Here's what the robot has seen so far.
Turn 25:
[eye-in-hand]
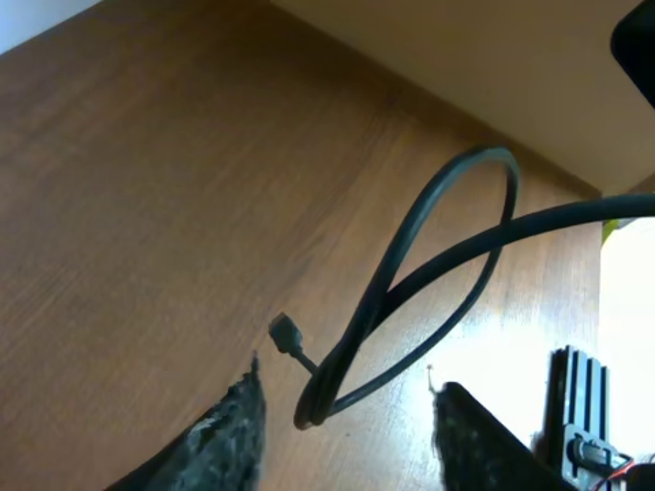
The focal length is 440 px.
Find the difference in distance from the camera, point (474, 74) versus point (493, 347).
183mm.
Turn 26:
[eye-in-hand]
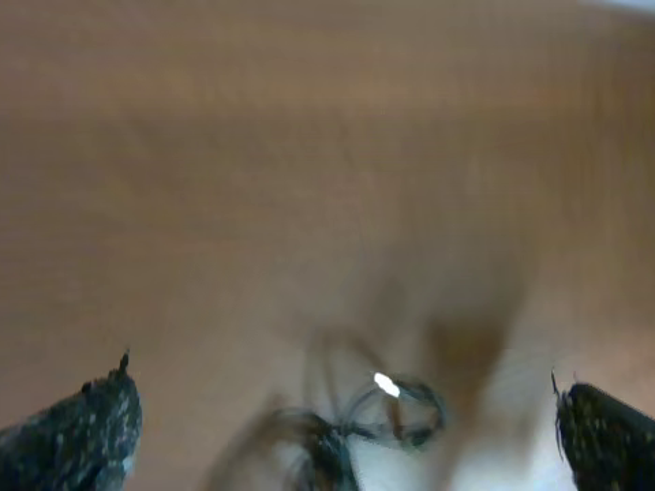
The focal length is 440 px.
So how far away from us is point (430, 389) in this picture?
375mm.
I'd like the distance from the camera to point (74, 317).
265mm.
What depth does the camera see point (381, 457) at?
351mm.
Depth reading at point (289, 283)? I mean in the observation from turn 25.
478mm.
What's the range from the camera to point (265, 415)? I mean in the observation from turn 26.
311mm.
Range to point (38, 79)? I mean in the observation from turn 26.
264mm.
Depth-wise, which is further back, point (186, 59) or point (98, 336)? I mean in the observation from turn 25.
Point (186, 59).
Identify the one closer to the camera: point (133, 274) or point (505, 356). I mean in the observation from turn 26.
Point (133, 274).
